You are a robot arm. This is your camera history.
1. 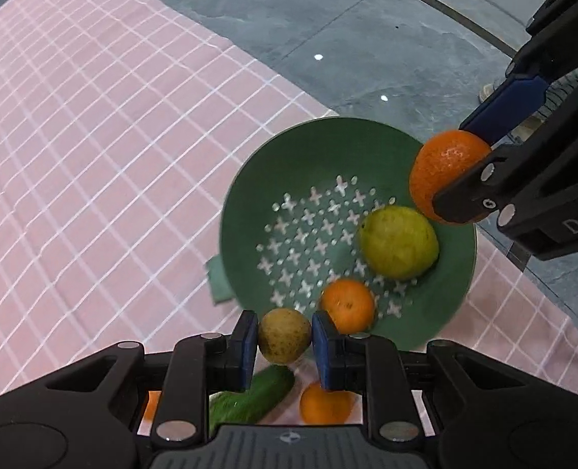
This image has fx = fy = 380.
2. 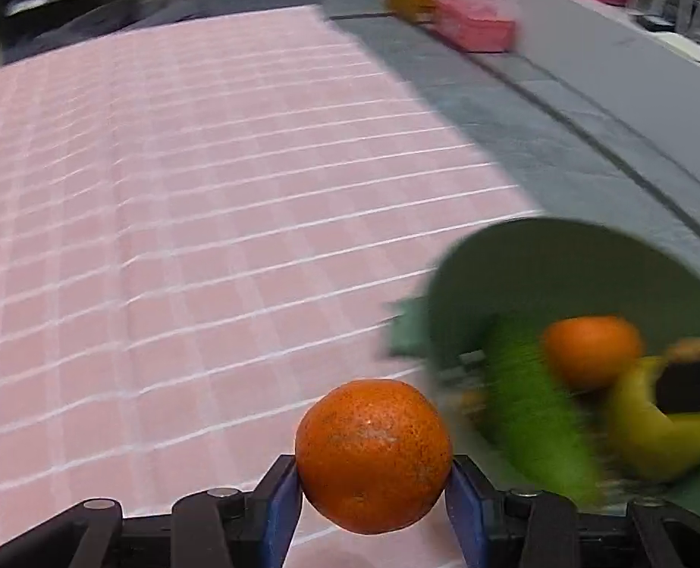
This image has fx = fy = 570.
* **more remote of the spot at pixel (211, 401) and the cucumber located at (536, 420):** spot at pixel (211, 401)
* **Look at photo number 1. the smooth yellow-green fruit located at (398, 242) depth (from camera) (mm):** 286
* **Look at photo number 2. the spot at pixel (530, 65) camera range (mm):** 1841
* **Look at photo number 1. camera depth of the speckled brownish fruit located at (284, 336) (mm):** 142
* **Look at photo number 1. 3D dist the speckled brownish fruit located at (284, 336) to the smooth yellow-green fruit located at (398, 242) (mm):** 171
